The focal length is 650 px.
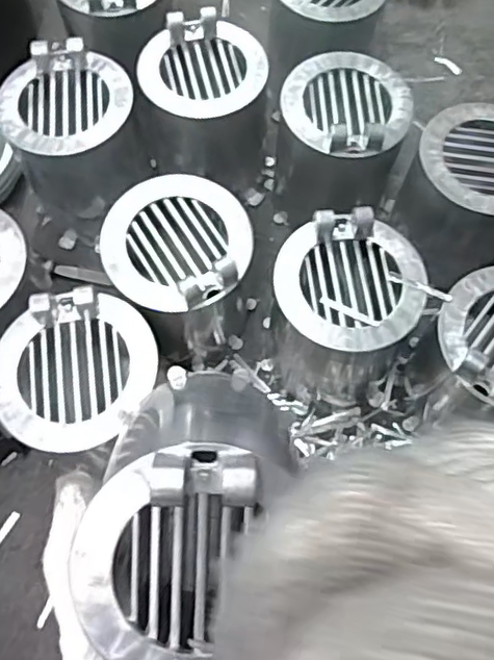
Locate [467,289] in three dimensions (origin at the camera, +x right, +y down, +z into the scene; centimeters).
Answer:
(12.7, -2.3, 36.8)

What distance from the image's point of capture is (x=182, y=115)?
0.419m

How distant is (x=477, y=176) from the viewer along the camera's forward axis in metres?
0.400

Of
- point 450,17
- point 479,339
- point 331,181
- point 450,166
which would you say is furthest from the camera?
point 450,17

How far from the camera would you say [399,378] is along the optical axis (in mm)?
453

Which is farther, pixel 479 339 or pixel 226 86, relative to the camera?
pixel 226 86

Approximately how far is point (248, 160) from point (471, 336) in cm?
22.1

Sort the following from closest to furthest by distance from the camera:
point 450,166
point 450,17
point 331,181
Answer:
point 450,166 → point 331,181 → point 450,17

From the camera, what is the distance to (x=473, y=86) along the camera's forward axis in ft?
1.849

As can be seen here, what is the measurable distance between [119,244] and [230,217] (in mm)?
67

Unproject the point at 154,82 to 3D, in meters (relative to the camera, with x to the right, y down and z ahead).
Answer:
(-0.062, -0.166, 0.424)

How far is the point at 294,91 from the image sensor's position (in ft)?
1.383

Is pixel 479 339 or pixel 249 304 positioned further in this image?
pixel 249 304

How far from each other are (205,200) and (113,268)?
0.069m

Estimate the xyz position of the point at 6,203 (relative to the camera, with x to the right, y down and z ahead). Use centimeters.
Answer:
(-19.3, -10.2, 51.9)

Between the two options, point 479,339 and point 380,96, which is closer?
point 479,339

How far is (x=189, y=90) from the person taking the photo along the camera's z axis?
0.426 meters

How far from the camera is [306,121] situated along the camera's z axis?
413 millimetres

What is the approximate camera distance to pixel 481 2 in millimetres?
607

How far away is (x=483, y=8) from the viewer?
1.984ft

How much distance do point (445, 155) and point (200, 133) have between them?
6.48 inches

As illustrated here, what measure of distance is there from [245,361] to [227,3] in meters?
0.366

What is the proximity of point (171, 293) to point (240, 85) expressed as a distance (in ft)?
0.516
